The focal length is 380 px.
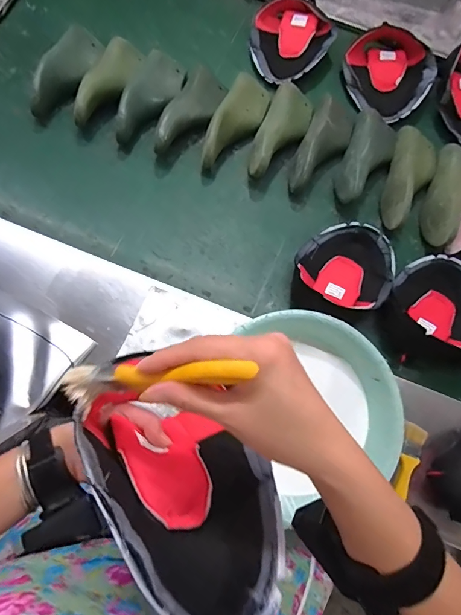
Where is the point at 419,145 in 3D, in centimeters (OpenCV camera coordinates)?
(39.4, -33.7, 79.5)

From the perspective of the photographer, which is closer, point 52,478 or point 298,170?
point 52,478

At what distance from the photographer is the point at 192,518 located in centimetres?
30.9

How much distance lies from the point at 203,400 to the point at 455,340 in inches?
25.43

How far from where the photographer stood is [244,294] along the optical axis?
76.7 centimetres

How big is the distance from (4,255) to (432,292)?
0.842 metres

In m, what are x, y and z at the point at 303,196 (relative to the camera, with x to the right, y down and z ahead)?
(0.160, -0.244, 0.836)

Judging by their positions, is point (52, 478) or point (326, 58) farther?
point (326, 58)

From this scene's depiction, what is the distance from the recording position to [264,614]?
254 millimetres

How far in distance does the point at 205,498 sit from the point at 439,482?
1.604 ft

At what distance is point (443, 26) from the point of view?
3.038ft

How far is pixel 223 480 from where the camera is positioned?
355 millimetres

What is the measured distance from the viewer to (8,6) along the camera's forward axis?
2.990ft

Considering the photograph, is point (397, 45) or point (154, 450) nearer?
point (154, 450)

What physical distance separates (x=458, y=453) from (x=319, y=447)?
0.548 metres

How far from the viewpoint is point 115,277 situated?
0.739 metres

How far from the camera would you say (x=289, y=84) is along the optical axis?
84.7 cm

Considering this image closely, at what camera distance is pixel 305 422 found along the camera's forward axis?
0.758 feet

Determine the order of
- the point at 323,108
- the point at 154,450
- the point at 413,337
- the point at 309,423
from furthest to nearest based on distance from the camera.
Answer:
the point at 323,108 > the point at 413,337 > the point at 154,450 > the point at 309,423

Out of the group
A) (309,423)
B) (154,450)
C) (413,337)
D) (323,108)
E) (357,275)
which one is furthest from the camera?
(323,108)

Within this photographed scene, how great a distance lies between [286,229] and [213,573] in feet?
2.113

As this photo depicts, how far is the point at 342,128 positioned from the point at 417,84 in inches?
7.70

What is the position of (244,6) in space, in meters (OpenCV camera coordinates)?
(0.035, -0.740, 0.941)
